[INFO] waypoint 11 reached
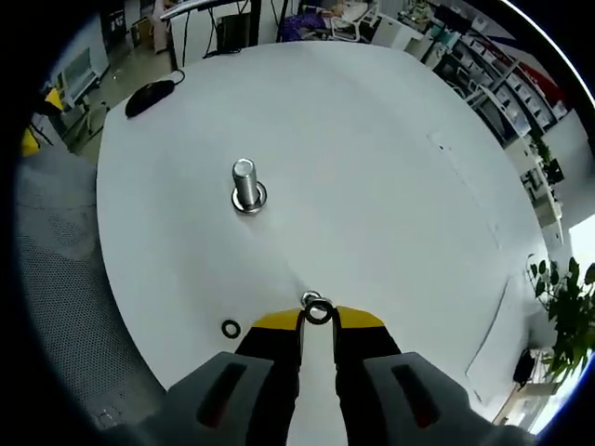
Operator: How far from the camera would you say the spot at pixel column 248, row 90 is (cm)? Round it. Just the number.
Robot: 27
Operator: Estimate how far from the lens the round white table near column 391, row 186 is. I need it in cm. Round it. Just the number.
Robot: 25
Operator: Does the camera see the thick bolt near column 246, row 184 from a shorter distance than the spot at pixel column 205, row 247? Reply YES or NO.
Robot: YES
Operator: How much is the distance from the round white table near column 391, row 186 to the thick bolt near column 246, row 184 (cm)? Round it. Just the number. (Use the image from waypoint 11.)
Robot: 19
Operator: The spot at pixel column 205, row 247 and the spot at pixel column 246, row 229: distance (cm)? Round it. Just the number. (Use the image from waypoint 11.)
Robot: 5
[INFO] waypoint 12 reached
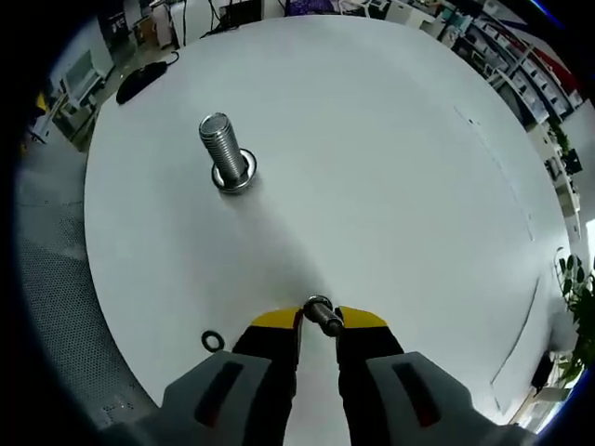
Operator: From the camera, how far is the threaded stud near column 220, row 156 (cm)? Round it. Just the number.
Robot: 11
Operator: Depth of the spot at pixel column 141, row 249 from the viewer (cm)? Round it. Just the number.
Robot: 13
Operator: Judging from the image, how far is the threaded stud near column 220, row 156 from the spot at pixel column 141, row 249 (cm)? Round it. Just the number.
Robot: 12
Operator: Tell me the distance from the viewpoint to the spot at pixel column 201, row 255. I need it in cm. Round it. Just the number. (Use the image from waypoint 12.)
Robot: 13
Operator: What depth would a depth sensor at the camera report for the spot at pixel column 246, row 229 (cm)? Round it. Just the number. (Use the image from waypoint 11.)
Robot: 20
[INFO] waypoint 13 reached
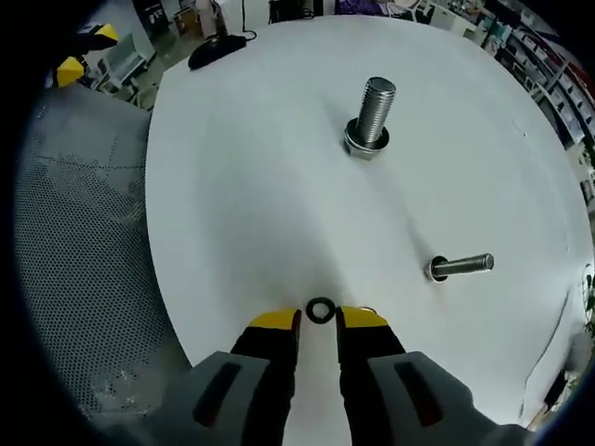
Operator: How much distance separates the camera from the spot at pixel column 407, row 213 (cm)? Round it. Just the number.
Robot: 14
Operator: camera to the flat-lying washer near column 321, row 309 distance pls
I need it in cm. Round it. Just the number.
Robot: 12
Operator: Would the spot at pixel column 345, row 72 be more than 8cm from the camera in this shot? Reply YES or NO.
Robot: YES
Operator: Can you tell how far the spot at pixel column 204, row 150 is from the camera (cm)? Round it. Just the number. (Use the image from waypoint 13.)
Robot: 16
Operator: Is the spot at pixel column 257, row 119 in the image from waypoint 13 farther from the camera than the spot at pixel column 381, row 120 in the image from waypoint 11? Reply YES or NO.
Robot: NO
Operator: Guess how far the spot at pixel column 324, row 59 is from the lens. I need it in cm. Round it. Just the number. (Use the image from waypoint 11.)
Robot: 36
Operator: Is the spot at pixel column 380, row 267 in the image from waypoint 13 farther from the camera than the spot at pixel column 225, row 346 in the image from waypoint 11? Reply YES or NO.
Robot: NO
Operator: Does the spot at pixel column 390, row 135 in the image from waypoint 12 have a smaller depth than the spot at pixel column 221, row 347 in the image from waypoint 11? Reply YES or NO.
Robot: NO
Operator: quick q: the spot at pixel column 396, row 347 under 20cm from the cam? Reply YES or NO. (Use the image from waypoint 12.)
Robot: YES
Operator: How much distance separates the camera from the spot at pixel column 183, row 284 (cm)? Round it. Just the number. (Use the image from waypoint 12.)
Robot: 12
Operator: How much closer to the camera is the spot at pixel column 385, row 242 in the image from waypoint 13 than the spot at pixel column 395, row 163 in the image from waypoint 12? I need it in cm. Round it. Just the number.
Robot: 4
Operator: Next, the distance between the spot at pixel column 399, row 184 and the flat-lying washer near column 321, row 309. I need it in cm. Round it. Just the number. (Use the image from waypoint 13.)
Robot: 11
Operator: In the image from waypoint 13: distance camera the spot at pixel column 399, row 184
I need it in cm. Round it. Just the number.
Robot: 15
